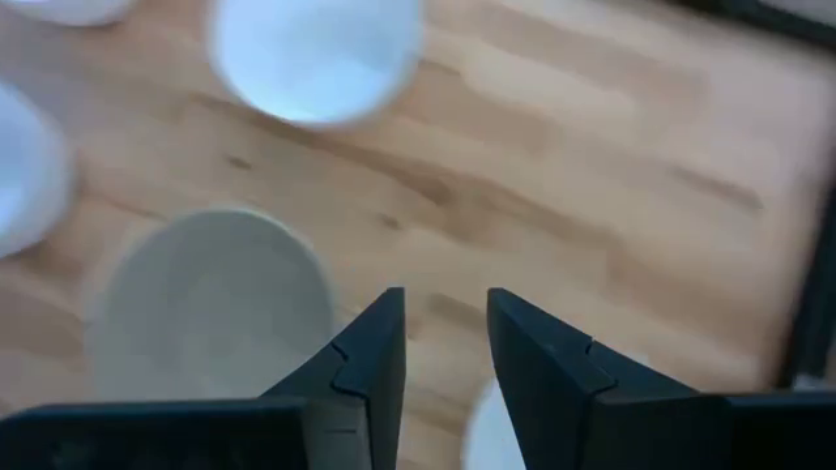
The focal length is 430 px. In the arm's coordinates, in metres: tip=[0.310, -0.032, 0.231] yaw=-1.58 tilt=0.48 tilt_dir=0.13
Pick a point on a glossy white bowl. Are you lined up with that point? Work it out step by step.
Glossy white bowl: at (35, 162)
Spot straight below the gripper: (450, 291)
Error right in the image ~ -0.340 m
Error up in the image ~ 0.104 m
Image right, in the arm's axes = (cos(yaw), sin(yaw)) = (cos(-1.58), sin(-1.58)) = (-0.009, -1.000)
Image up, in the arm's axes = (-sin(yaw), cos(yaw)) = (1.000, -0.009)
Move = error right * image right + error up * image up = -0.340 * (-0.009, -1.000) + 0.104 * (1.000, -0.009) = (0.107, 0.339) m
Target = tip + move = (0.310, -0.032) + (0.107, 0.339) = (0.417, 0.307) m
Distance to move = sqrt(0.107**2 + 0.339**2) = 0.355 m
Lined up (within 0.02 m)? 0.355 >= 0.02, so no
